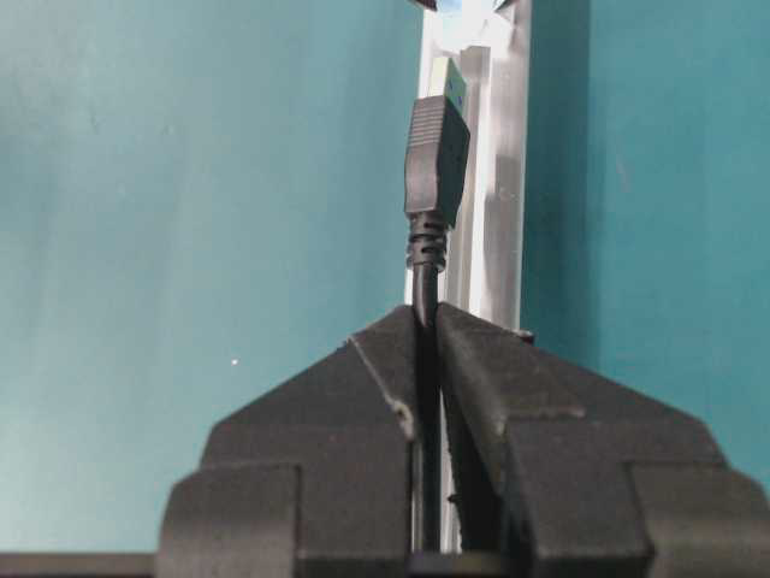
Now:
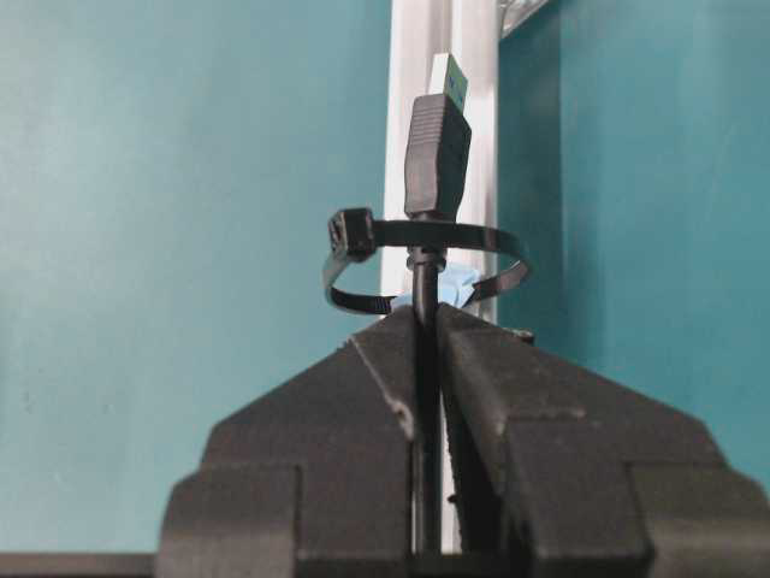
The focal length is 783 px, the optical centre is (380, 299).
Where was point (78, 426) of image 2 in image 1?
[141, 145]
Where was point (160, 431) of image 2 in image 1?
[216, 150]
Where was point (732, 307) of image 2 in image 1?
[743, 52]
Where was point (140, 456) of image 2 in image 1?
[197, 171]
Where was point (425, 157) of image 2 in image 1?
moved
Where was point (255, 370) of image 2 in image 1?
[304, 99]
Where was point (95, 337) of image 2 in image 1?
[157, 69]
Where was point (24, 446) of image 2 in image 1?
[92, 161]
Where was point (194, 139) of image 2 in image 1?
out of view
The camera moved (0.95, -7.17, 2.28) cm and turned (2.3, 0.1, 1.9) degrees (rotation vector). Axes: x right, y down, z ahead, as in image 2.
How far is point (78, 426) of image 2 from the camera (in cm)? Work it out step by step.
Match in image 1: (141, 145)
Lens distortion: small
Without the rotation = (141, 145) rotated by (-2.3, -0.1, -1.9) degrees = (137, 185)
Disparity in y = 185 − 426 = -241 px
Pixels from centre = 185 − 299 = -114 px
Depth = (focal length × move down − pixels from centre × move ahead) / disparity = (783 × (-7.17) − (-114) × 2.28) / (-241) = (-5614.11 − (-259.92)) / (-241) = -5354.19 / (-241) = 22.2 cm
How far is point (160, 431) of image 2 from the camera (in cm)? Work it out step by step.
Match in image 1: (216, 150)
Lens distortion: small
Without the rotation = (216, 150) rotated by (-2.3, -0.1, -1.9) degrees = (211, 188)
Disparity in y = 188 − 431 = -243 px
Pixels from centre = 188 − 299 = -111 px
Depth = (focal length × move down − pixels from centre × move ahead) / disparity = (783 × (-7.17) − (-111) × 2.28) / (-243) = (-5614.11 − (-253.08)) / (-243) = -5361.03 / (-243) = 22.1 cm
